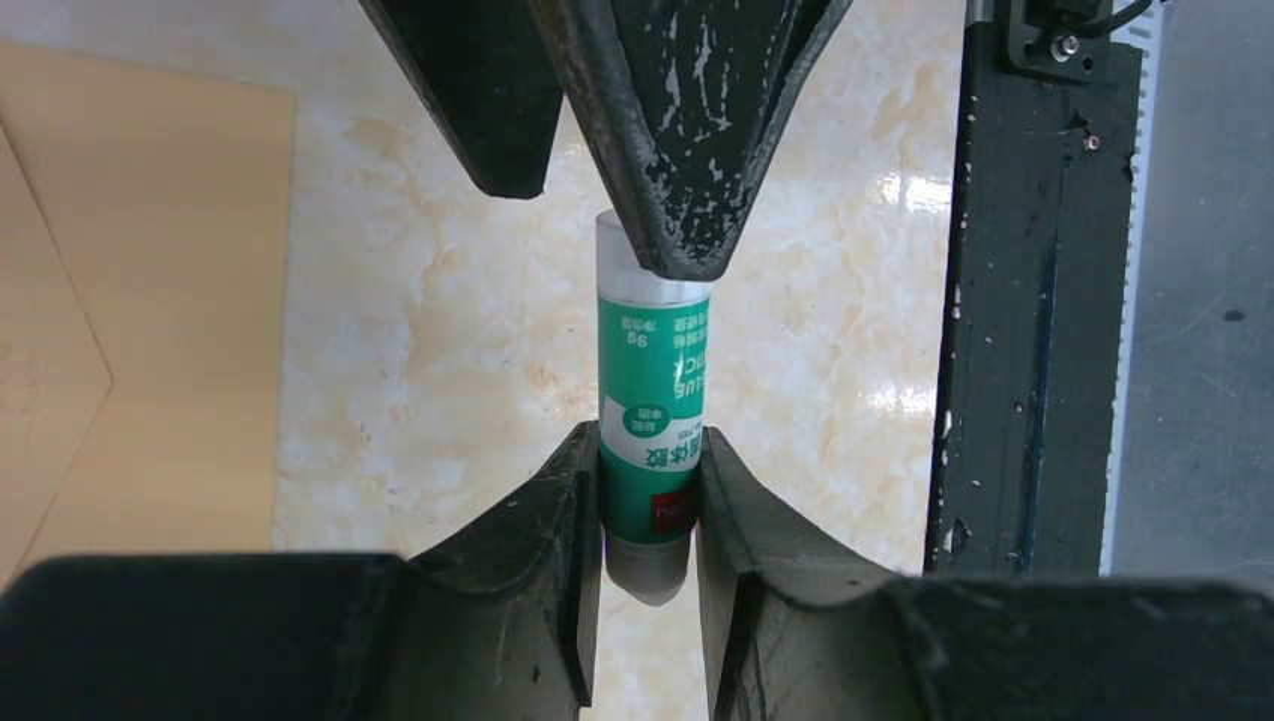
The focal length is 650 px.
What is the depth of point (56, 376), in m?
0.222
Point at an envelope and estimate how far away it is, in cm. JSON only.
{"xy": [143, 149], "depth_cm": 22.6}
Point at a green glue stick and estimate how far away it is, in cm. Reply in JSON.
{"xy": [652, 308], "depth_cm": 10.3}
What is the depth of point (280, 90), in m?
0.238
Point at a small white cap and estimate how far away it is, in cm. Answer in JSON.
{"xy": [643, 567], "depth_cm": 12.5}
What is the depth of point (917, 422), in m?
0.337
